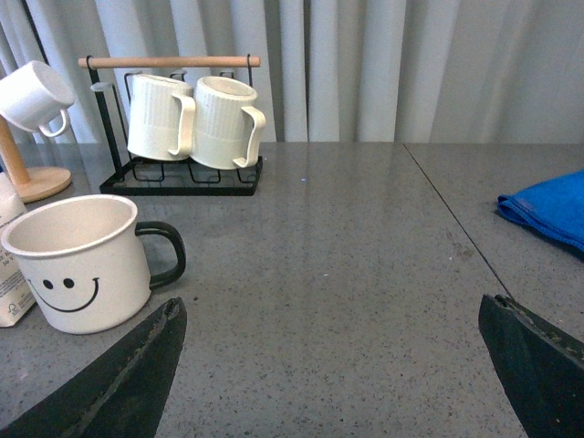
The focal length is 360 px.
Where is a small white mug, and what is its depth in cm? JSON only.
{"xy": [36, 95], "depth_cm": 45.9}
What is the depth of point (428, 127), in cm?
72.2
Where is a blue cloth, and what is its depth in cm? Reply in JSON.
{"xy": [547, 213], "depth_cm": 41.6}
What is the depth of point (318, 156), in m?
0.66
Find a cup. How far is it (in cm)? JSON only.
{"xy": [78, 259], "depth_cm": 25.0}
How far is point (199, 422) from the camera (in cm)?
23.0
